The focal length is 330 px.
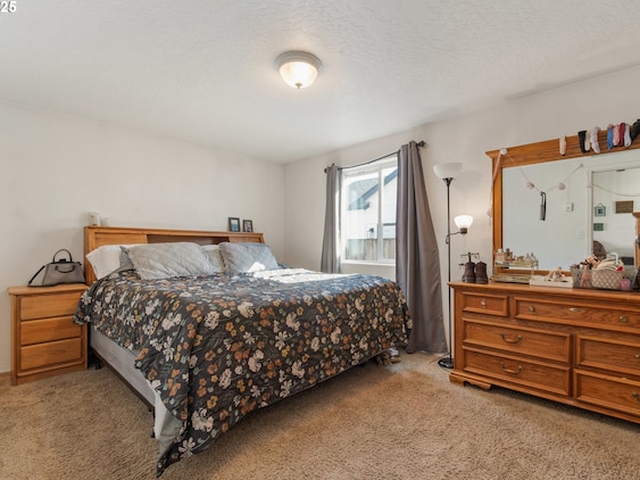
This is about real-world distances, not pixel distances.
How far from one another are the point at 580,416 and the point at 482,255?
137 cm

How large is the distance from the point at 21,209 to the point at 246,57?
2407 mm

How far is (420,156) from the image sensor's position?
335cm

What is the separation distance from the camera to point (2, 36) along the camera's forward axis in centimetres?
197

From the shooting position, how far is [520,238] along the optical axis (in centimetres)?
266

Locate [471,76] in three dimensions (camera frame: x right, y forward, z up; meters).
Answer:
(1.10, 2.36, 1.18)

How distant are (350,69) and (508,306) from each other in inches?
76.7

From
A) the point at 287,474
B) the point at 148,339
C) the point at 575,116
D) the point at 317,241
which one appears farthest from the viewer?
the point at 317,241

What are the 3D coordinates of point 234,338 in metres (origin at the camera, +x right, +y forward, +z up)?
(-0.44, 1.71, -0.51)

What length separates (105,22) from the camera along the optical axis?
1832 mm

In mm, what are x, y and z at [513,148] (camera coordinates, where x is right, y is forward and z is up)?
(1598, 2678, 755)

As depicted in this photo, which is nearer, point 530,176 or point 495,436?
point 495,436

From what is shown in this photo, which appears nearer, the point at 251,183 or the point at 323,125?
the point at 323,125

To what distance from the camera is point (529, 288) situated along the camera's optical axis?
2129mm

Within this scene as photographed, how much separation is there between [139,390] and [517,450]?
2.16 m

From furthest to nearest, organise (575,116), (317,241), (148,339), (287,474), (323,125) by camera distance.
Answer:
1. (317,241)
2. (323,125)
3. (575,116)
4. (148,339)
5. (287,474)

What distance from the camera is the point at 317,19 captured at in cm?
179

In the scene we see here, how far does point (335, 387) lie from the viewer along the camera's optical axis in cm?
240

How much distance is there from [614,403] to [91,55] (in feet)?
12.4

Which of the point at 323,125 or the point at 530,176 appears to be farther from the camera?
the point at 323,125

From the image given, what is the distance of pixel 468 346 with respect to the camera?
2372mm

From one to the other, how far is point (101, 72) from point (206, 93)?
697 mm

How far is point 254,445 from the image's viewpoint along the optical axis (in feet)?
5.67
